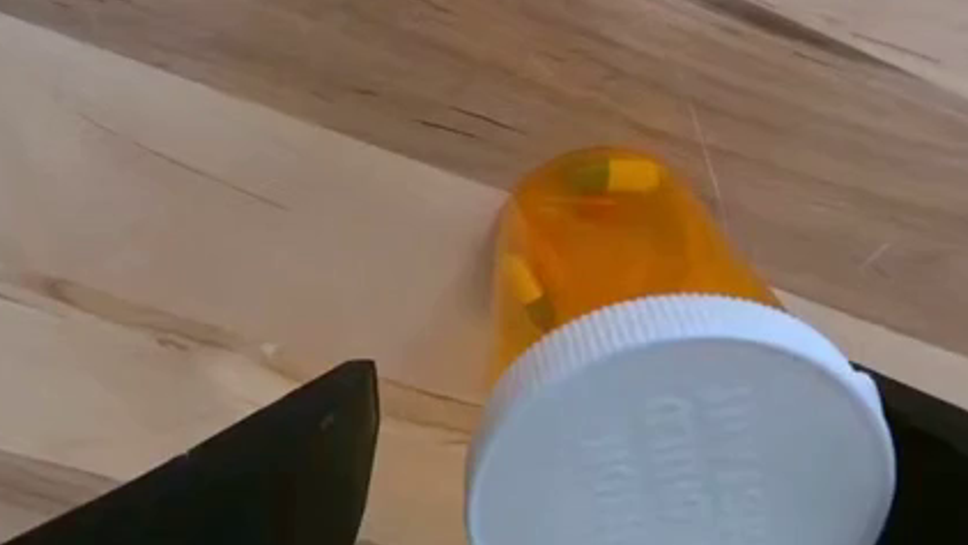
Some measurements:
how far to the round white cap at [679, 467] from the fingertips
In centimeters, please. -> 3.5 centimeters
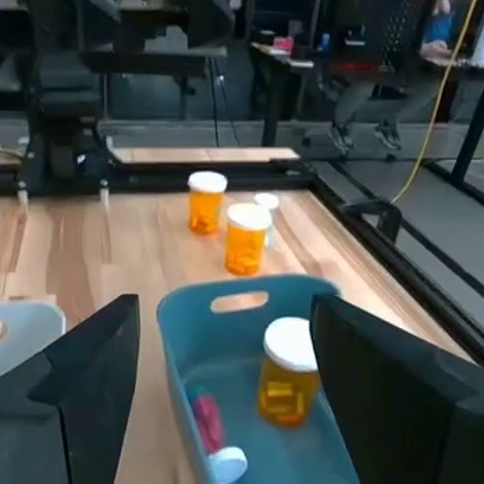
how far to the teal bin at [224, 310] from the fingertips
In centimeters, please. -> 24.2 centimeters
